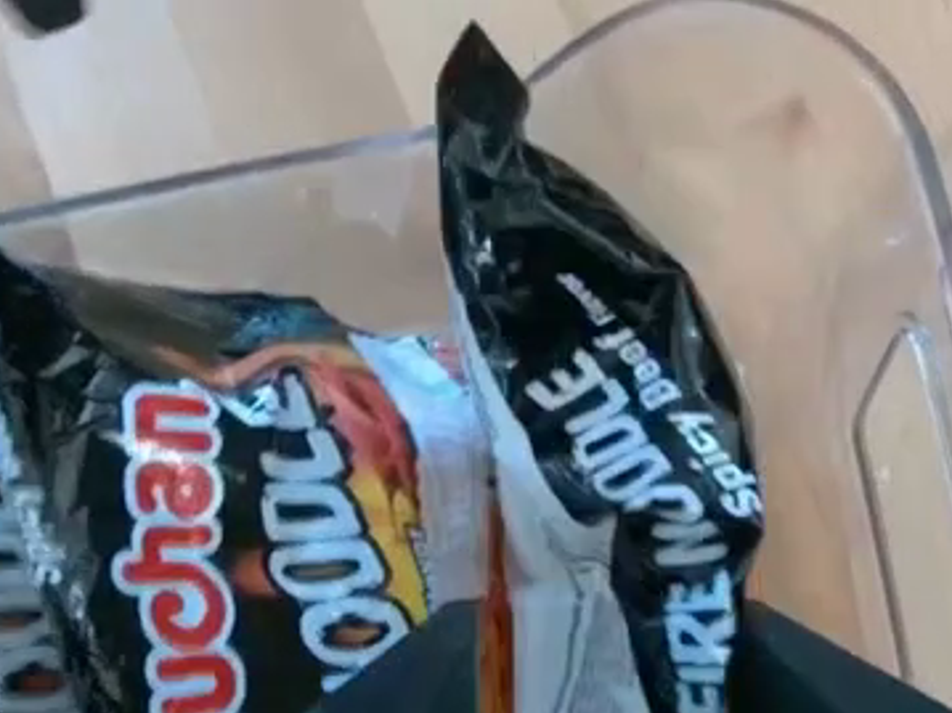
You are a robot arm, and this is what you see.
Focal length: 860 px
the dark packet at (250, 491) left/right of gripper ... left
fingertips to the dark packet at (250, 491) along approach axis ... 38 mm
